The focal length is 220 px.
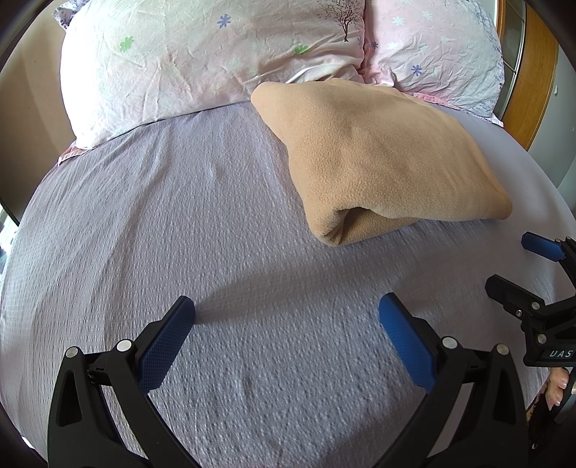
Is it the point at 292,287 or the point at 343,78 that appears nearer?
the point at 292,287

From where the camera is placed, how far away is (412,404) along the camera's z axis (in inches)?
3.18

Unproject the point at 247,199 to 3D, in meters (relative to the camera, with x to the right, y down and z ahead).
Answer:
(-0.029, -0.027, 0.166)

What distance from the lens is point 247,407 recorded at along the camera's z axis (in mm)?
85

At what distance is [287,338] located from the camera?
4.27 inches

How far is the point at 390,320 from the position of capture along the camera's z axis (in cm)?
9.8

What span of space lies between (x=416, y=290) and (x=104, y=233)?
244mm

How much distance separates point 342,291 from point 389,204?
2.22 inches

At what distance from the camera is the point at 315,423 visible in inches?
3.16

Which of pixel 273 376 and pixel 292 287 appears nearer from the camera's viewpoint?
pixel 273 376

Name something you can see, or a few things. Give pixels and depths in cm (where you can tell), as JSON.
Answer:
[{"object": "tan fleece garment", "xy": [382, 158]}, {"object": "lilac bed sheet", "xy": [180, 223], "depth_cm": 15.2}]

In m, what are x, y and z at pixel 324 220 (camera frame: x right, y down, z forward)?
(0.021, -0.008, 0.121)

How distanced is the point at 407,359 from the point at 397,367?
30 millimetres

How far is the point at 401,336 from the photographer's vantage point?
0.083 meters

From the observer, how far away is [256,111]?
260 mm

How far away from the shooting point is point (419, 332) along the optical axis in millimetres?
73

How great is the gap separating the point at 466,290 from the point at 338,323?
11.2cm

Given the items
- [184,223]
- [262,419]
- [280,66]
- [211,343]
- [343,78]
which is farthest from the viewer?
[343,78]
